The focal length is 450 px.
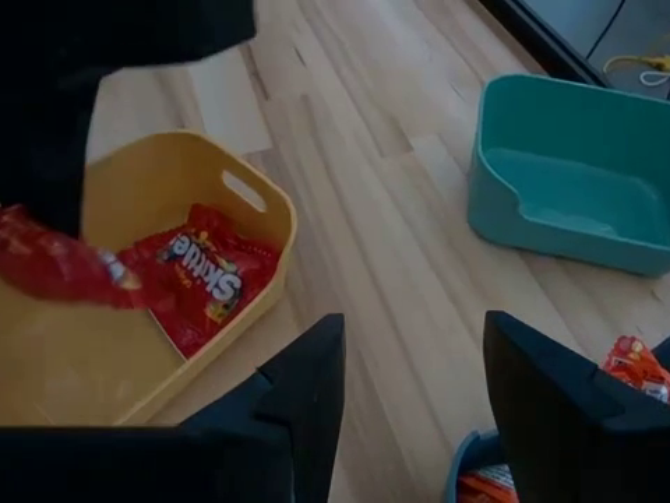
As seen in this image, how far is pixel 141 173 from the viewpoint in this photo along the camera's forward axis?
0.248 meters

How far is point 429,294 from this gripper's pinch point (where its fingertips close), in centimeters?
15.5

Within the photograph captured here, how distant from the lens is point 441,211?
29.4cm

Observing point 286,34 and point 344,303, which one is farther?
point 286,34

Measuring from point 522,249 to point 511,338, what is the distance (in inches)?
8.32

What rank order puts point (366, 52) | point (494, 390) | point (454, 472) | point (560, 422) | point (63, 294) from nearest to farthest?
point (560, 422), point (494, 390), point (454, 472), point (63, 294), point (366, 52)

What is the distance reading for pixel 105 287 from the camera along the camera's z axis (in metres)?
0.193

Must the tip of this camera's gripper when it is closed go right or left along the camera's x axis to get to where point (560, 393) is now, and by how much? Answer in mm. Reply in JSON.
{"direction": "right", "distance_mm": 17}

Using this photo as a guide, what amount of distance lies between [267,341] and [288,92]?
0.207 meters

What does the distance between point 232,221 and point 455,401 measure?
6.04 inches

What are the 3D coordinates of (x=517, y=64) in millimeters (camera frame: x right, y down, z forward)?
(161, -164, 392)

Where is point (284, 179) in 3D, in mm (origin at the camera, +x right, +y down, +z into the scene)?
(-34, -48, 306)

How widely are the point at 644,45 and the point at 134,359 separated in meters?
2.514

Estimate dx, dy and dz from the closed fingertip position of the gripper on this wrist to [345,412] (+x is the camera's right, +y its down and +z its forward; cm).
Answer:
(-1.2, 5.9, 11.2)

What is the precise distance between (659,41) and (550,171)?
7.694 feet

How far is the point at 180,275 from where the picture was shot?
0.803 feet

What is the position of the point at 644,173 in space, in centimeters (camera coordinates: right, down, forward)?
(21.6, -5.4, 30.4)

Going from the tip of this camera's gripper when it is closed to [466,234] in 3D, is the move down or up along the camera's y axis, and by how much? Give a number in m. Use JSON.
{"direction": "up", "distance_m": 0.030}

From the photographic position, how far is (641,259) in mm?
251

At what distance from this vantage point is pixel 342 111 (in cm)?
34.8

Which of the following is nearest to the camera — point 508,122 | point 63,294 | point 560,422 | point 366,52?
point 560,422

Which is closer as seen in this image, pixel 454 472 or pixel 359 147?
pixel 454 472

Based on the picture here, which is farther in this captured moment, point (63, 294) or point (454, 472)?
point (63, 294)

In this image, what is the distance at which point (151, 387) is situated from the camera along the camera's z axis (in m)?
0.225

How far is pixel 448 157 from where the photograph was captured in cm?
32.4

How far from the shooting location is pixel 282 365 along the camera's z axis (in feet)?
0.257

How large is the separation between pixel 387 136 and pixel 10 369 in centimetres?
26.4
